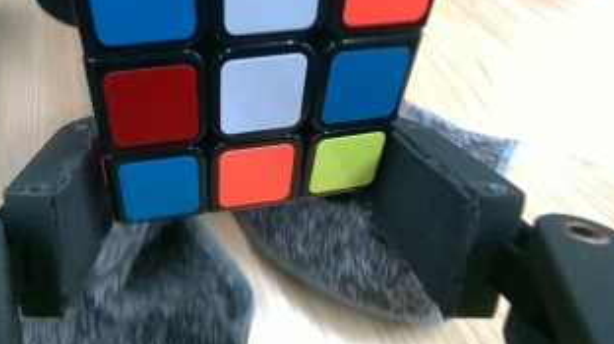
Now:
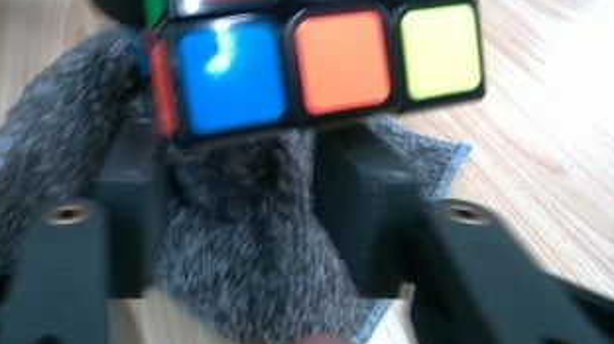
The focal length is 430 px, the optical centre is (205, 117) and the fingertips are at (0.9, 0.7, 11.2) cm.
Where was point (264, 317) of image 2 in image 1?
[389, 277]
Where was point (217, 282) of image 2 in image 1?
[339, 249]
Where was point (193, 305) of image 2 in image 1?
[317, 270]
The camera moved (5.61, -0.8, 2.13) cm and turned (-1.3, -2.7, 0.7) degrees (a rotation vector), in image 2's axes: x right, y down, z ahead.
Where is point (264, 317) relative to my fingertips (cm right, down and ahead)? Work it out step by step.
Same point in image 1: (389, 277)
Lens distortion: small
With the camera's turn undone = (389, 277) rotated by (1.3, 2.7, -0.7) degrees = (414, 267)
Disparity in x = 414 − 264 = 150 px
Pixels from centre = 414 − 205 = 209 px
Depth = (focal length × move right − pixels from centre × move ahead) / disparity = (430 × 5.61 − 209 × 2.13) / 150 = (2412.3 − 445.17) / 150 = 1967.13 / 150 = 13.1 cm
Right of the camera = (x − centre x) × depth / focal length = (264 − 205) × 13.1 / 430 = 1.8 cm
Down from the camera = (y − centre y) × depth / focal length = (317 − 117) × 13.1 / 430 = 6.1 cm
From the fingertips = (right, down, depth) − fingertips = (1.8, 6.1, 13.1) − (0.9, 0.7, 11.2) = (0.9, 5.4, 1.9) cm
Between the fingers? no
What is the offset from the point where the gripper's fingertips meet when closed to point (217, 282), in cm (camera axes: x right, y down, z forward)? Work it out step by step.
Same point in image 1: (339, 249)
Lens distortion: small
With the camera's turn undone = (339, 249) rotated by (1.3, 2.7, -0.7) degrees = (362, 239)
Disparity in x = 362 − 217 = 145 px
Pixels from centre = 362 − 205 = 157 px
Depth = (focal length × move right − pixels from centre × move ahead) / disparity = (430 × 5.61 − 157 × 2.13) / 145 = (2412.3 − 334.41) / 145 = 2077.89 / 145 = 14.3 cm
Right of the camera = (x − centre x) × depth / focal length = (217 − 205) × 14.3 / 430 = 0.4 cm
Down from the camera = (y − centre y) × depth / focal length = (282 − 117) × 14.3 / 430 = 5.5 cm
From the fingertips = (right, down, depth) − fingertips = (0.4, 5.5, 14.3) − (0.9, 0.7, 11.2) = (-0.5, 4.8, 3.1) cm
Between the fingers? no
